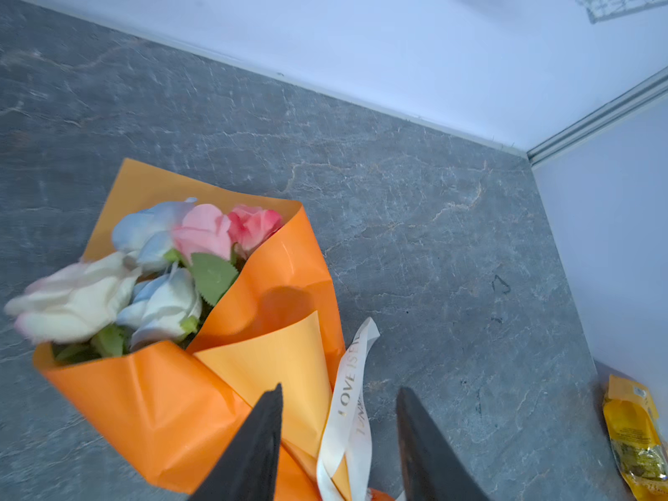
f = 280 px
What's the camera's distance to pixel (x=421, y=335) (cm)? Return JSON.

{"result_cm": 40.0}

what is the distance from camera to pixel (x=454, y=382) minus the distance to pixel (x=220, y=178)
Answer in cm. Return JSON.

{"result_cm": 6.7}

the depth at pixel (x=155, y=425) (cm)? Return JSON.

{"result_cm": 16.6}

